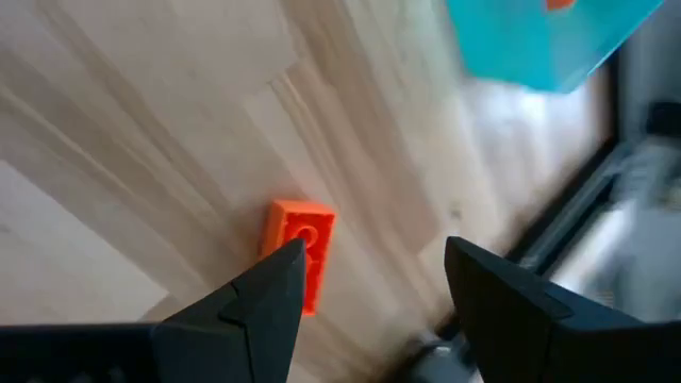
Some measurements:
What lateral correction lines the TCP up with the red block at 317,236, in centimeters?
Left by 2.7 centimeters
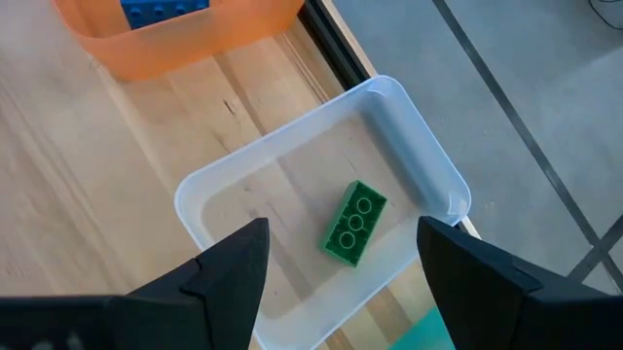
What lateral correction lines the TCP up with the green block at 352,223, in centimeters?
Right by 1.9 centimeters
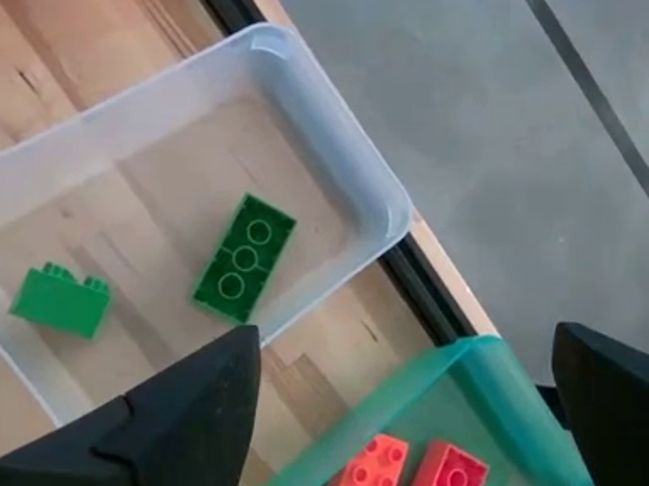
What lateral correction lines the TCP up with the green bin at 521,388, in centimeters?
Right by 7.7 centimeters
